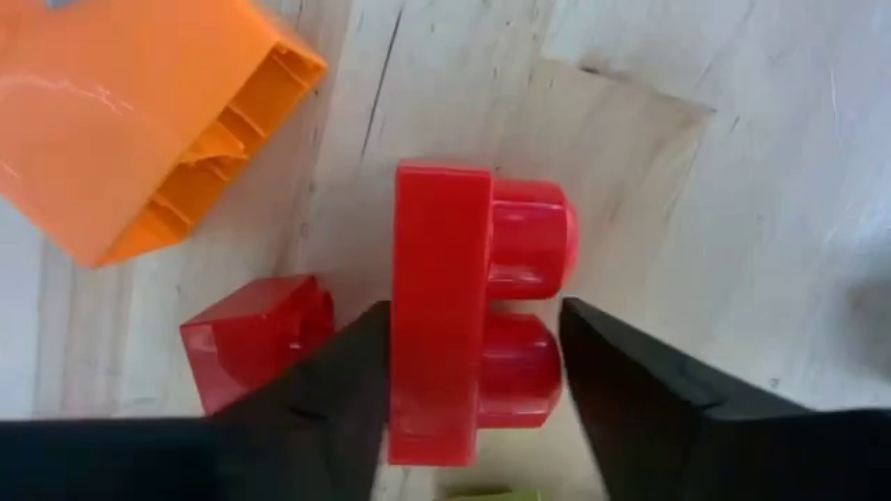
how far and which way, in camera directions (left/right, up/down, forward/back), is the smaller red block near column 258, row 341 from the red two-stud block near column 439, row 334? Use cm.
3.7 cm left, 0.2 cm down, 0.5 cm forward
in the frame, does the orange block near column 125, row 125 sit left or right of the red two-stud block near column 439, row 334?
Left
In relation to the flat underside, is the orange block near column 125, row 125 right or left in the image?
Left
Toward which side of the frame must the orange block near column 125, row 125 be moved to get to the stud? Say left or right.
Right
